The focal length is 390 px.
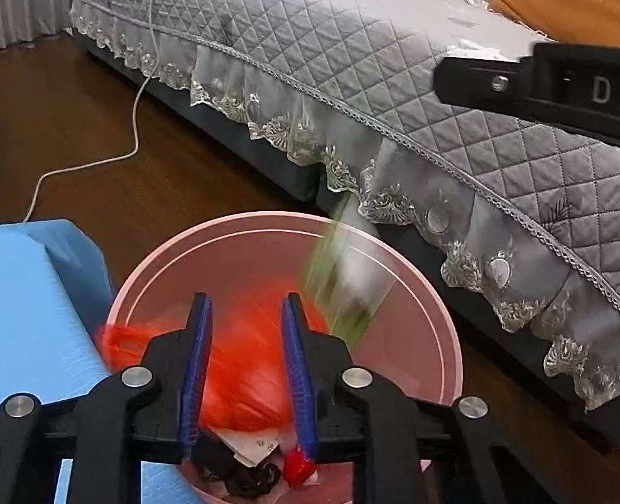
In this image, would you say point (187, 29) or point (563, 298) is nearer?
point (563, 298)

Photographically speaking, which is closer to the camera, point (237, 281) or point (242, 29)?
point (237, 281)

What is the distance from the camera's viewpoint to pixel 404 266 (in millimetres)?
318

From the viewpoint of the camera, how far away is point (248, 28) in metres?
0.55

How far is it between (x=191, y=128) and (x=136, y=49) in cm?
27.1

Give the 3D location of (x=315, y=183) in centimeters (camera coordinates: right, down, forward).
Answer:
(1.1, -11.9, 67.3)

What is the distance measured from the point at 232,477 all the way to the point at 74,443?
1.240 feet

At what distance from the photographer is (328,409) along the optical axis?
0.252 feet

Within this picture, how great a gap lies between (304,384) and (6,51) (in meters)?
2.11

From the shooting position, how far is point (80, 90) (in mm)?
1005

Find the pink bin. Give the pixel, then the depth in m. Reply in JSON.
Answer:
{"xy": [449, 344], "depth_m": 0.271}

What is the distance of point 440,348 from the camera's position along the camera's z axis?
28.1 cm

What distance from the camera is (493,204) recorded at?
42.6cm

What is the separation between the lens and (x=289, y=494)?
15.54 inches

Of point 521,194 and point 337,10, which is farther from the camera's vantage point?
point 337,10

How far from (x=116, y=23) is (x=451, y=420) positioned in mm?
1181

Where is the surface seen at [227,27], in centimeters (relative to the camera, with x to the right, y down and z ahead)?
(-13.4, -39.1, 58.2)

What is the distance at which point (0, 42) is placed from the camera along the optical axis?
1.24 metres

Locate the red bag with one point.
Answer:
(248, 382)

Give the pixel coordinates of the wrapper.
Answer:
(343, 288)
